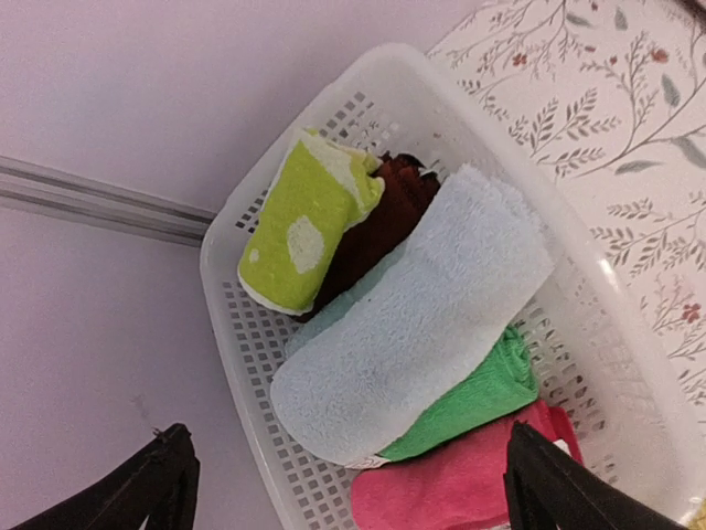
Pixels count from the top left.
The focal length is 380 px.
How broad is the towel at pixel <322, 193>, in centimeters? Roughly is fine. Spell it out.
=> Six centimetres
